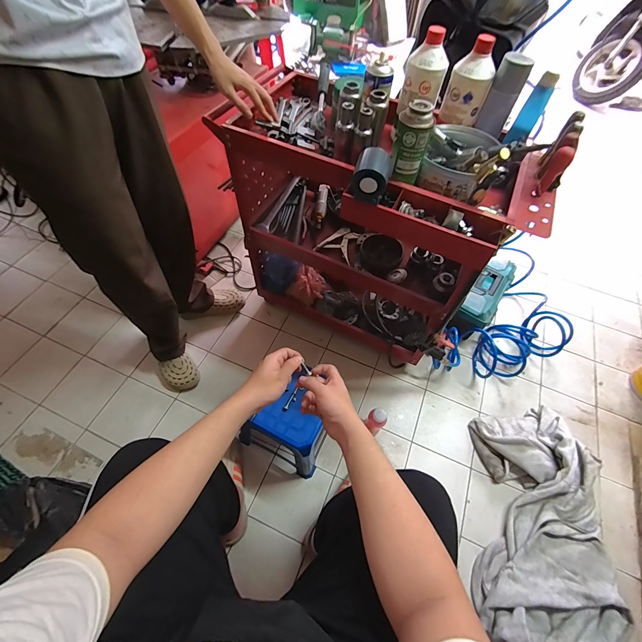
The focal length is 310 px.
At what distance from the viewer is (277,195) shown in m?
1.079

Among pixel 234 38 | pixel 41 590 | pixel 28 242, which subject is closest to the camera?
pixel 41 590

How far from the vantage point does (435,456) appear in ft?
3.457

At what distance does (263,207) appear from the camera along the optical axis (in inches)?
40.31

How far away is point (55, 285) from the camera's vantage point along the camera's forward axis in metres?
1.376

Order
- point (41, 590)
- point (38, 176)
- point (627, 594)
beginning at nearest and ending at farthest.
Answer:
point (41, 590)
point (38, 176)
point (627, 594)

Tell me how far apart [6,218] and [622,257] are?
126.94 inches

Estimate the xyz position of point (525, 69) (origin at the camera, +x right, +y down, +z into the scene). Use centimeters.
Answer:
(42.4, -52.2, 65.0)

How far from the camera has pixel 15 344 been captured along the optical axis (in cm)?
122.4

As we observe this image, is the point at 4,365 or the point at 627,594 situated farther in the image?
the point at 4,365

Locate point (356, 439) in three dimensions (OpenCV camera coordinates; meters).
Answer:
(0.057, 0.188, 0.498)

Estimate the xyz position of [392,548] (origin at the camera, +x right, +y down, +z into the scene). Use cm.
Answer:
(8.9, 28.5, 39.3)

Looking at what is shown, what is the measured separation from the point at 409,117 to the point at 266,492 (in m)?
1.053

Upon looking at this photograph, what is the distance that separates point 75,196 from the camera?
631 millimetres

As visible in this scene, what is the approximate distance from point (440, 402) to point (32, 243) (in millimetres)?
1938

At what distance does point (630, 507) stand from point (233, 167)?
1628mm

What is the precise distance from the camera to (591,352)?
131.8 cm

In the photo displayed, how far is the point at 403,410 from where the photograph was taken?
3.723 ft

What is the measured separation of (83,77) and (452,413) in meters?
1.311

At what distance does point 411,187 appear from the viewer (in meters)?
0.655

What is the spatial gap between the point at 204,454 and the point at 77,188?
0.573 metres

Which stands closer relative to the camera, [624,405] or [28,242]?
[624,405]
